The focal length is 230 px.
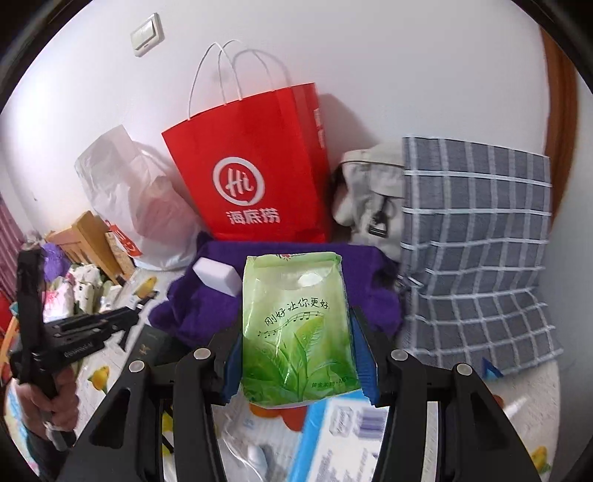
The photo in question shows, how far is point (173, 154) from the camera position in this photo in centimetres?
31.1

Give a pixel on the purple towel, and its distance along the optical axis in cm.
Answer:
(193, 308), 36.1 cm

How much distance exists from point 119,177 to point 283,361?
0.398 metres

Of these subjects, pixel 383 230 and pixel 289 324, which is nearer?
pixel 289 324

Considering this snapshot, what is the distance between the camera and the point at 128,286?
17.84 inches

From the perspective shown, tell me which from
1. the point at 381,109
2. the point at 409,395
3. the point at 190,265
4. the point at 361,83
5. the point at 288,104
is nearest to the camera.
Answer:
the point at 409,395

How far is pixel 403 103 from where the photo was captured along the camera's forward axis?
290 millimetres

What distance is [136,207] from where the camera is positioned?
0.324 metres

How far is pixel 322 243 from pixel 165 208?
0.996 feet

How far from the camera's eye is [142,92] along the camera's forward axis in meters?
0.327

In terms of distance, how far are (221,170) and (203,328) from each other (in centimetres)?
24.9

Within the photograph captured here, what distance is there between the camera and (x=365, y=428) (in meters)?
0.154

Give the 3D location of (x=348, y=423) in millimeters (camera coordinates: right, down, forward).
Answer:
(42, 155, 162)

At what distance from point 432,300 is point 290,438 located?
0.256m

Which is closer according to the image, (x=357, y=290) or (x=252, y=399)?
(x=252, y=399)

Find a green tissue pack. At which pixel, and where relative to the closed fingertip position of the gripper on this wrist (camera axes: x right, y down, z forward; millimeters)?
(297, 330), offset (-3, -4, -37)

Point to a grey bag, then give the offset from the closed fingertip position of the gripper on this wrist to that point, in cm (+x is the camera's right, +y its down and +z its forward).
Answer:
[371, 200], offset (10.1, -11.2, 18.9)

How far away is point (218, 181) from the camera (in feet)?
1.083

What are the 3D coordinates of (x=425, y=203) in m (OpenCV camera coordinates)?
(0.138, -0.054, 0.223)

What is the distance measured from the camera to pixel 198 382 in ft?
0.184
